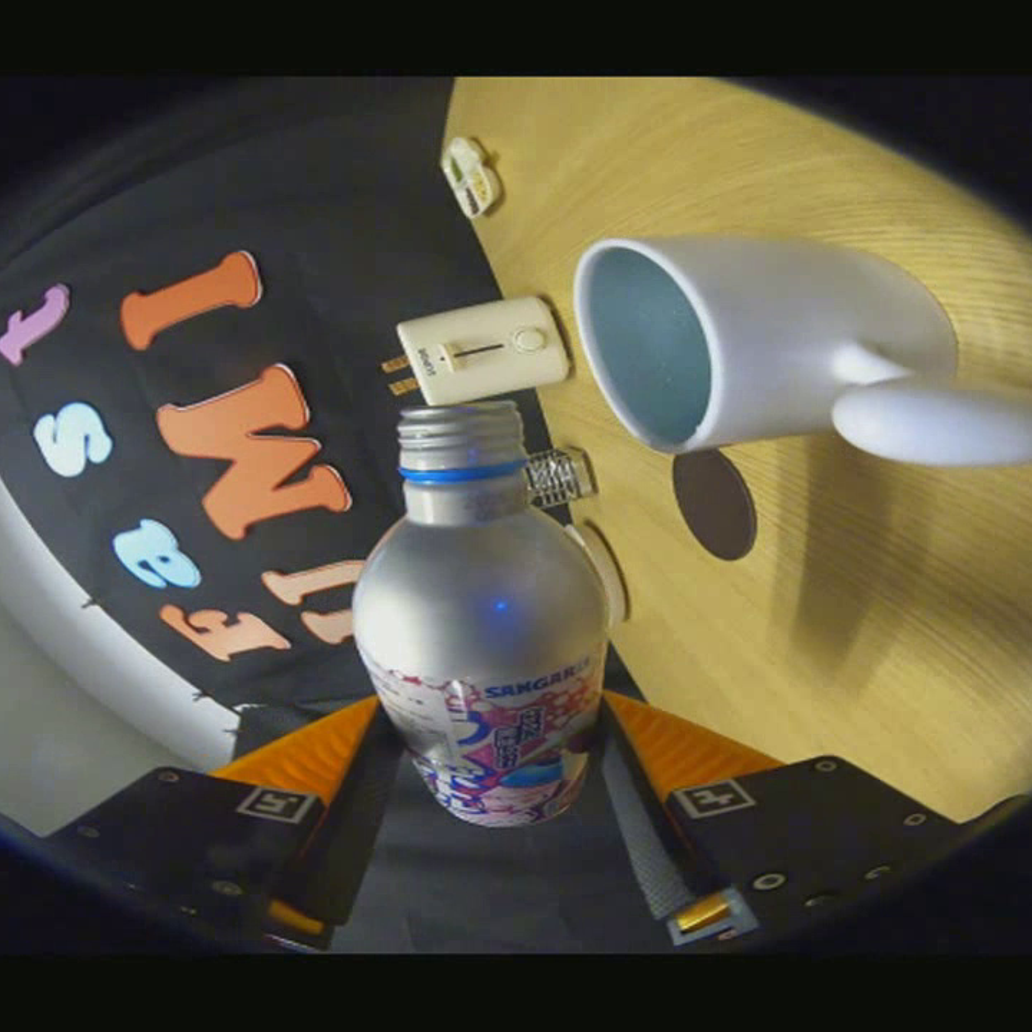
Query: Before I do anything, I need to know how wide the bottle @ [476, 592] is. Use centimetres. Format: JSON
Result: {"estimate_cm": 6.0}
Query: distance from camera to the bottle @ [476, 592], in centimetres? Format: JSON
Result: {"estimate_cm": 9.6}
